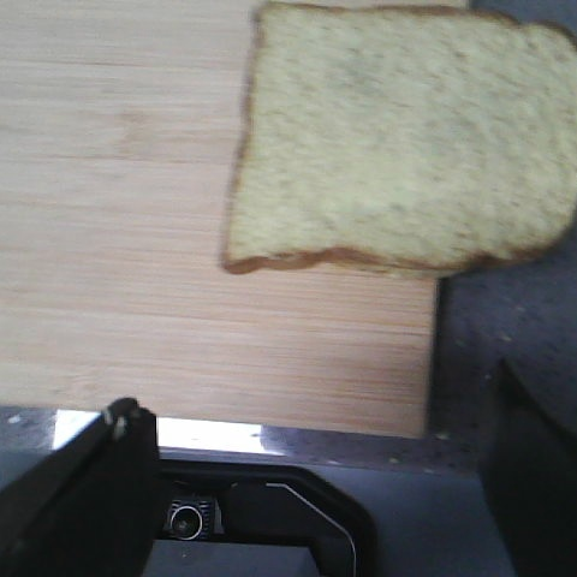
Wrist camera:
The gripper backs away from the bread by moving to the left.
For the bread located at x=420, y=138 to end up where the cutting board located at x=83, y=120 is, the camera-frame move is 15 cm to the left, 2 cm up and 4 cm forward.
